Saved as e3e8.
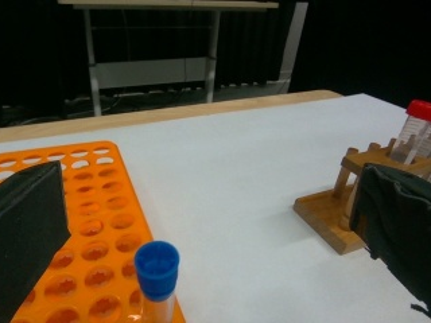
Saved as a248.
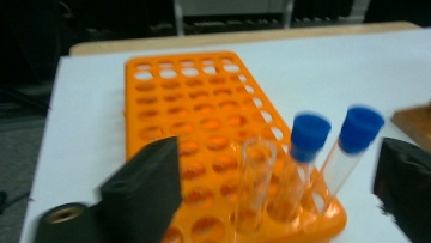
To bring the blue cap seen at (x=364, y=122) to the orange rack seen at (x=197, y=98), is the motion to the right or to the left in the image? left
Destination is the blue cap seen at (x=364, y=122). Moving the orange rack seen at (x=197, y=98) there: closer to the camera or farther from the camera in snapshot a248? closer
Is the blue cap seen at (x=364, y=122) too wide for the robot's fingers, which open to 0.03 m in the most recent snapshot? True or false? false
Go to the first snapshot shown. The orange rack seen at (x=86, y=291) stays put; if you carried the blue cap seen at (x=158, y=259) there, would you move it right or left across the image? left
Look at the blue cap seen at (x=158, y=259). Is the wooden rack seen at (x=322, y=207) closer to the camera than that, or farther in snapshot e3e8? farther
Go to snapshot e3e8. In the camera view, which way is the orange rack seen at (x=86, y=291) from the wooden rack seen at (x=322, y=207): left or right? left
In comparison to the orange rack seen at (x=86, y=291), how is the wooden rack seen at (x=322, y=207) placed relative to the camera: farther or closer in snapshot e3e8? farther
